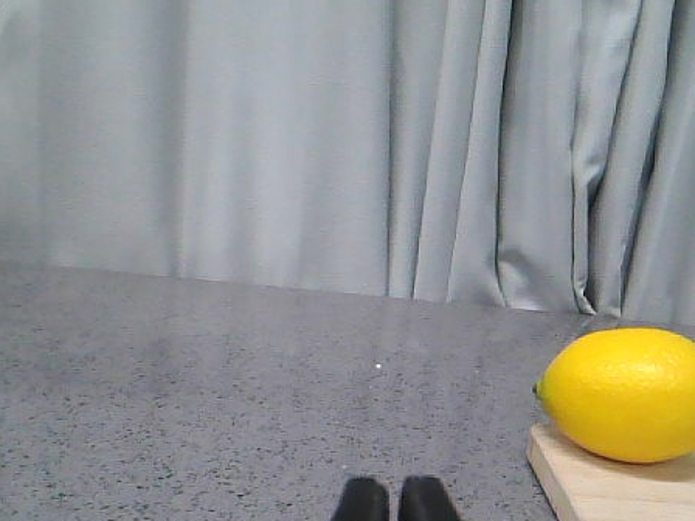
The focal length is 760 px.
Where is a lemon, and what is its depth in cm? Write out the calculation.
Location: (633, 393)
Edges: (588, 335), (684, 453)
Span in the image = sqrt((684 - 588)^2 + (453 - 335)^2) = 152 px
True span ≈ 7.1 cm
Distance from the camera = focal length * true span / span in the image = 760 * 7.1 / 152 = 35.5 cm
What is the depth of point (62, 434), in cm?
38.5
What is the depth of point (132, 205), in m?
0.690
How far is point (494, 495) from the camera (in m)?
0.374
